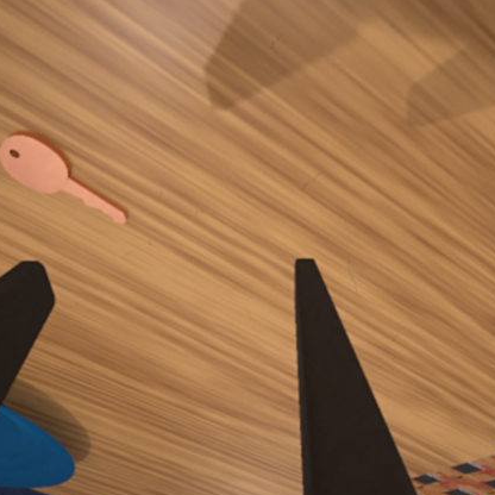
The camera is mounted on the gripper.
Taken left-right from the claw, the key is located 2.6 inches to the left.
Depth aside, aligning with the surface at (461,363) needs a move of 4.9 inches to the right and 4.6 inches down.
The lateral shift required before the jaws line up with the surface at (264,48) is 0.9 inches to the right.
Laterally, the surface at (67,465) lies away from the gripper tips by 6.0 inches to the left.
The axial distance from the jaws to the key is 3.0 inches.
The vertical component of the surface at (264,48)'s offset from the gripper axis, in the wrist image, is 1.8 inches up.
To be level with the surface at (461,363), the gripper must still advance 3.0 inches.
